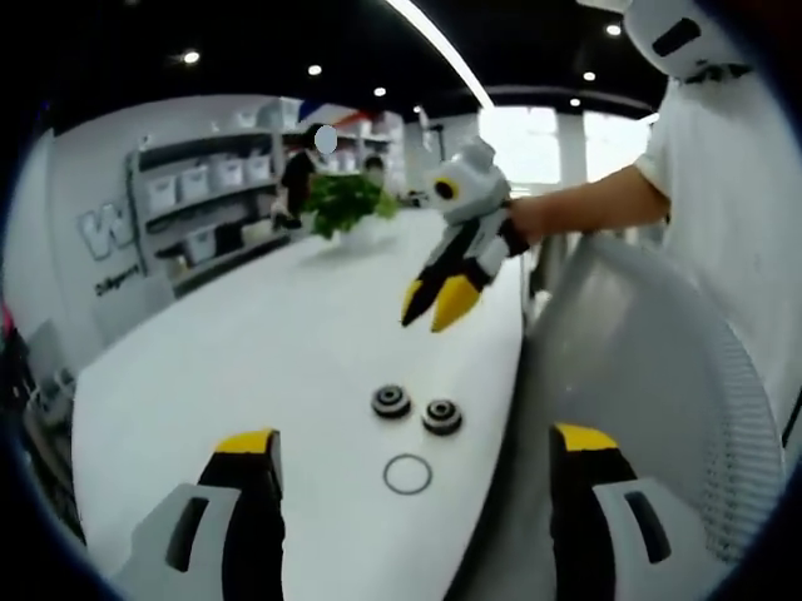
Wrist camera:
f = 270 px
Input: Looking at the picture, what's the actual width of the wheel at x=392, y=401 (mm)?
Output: roughly 43 millimetres
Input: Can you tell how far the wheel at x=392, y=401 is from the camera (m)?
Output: roughly 0.280 metres
